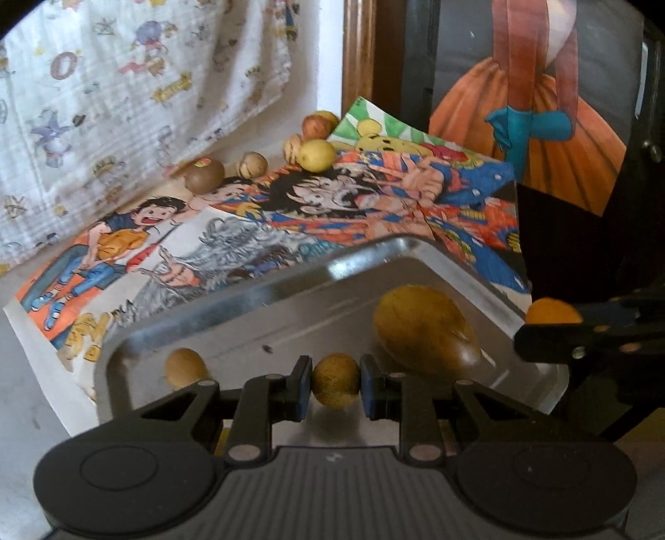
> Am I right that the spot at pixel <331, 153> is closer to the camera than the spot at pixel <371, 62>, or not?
yes
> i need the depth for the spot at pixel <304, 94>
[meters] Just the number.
0.620
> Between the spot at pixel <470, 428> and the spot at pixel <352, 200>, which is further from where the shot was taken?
spot at pixel <352, 200>
